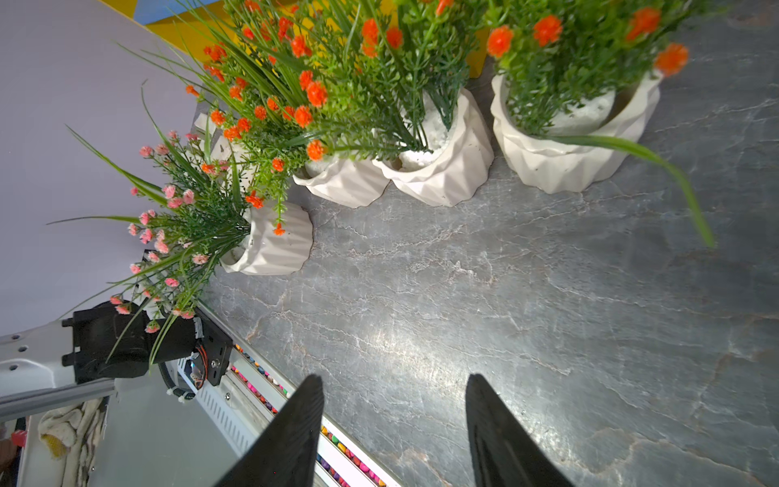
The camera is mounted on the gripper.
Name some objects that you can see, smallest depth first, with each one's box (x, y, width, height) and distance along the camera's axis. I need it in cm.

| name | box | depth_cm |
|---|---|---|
| white flower pot | [491, 74, 170, 119] | 17.3 |
| white flower pot | [373, 89, 121, 118] | 20.9 |
| white flower pot | [293, 157, 96, 51] | 26.5 |
| white flower pot | [220, 203, 93, 72] | 30.4 |

